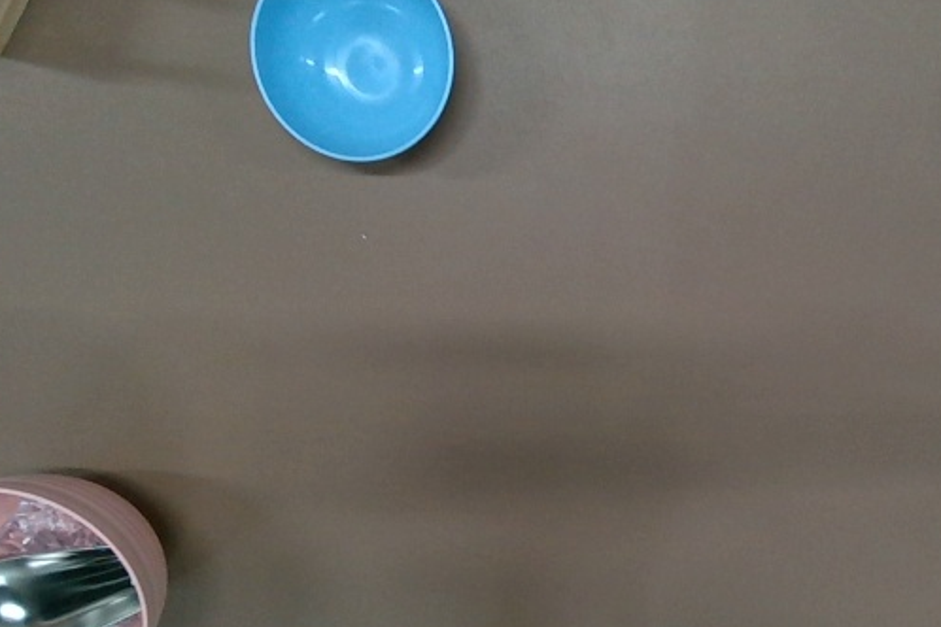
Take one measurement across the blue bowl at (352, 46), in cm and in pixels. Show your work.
Physical span ≈ 13.2 cm
Opposite edges: (252, 52), (452, 52)
Span in the image = 452 - 252 = 200 px
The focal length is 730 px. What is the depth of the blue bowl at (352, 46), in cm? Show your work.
Distance from the camera = focal length · physical span / span in the image = 730 · 13.2 / 200 = 48.2 cm
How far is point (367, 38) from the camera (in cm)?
51.4
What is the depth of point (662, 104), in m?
0.543
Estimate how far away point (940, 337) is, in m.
0.596
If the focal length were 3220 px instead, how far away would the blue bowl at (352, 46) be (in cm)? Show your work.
Distance from the camera = focal length · physical span / span in the image = 3220 · 13.2 / 200 = 212.5 cm
